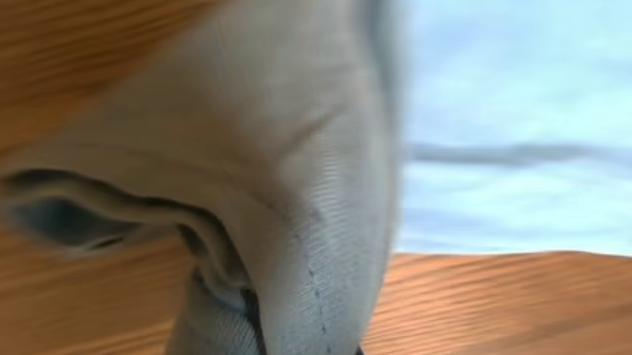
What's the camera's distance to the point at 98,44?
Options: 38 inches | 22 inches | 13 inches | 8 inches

8 inches

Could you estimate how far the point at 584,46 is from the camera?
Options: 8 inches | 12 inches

8 inches

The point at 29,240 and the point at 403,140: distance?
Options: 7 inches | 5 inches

7 inches

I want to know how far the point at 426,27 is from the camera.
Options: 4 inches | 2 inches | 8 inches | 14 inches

8 inches

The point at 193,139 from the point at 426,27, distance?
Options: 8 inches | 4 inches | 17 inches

4 inches

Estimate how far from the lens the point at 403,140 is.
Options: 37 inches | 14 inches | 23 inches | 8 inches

8 inches

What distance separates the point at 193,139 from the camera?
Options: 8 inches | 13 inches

8 inches

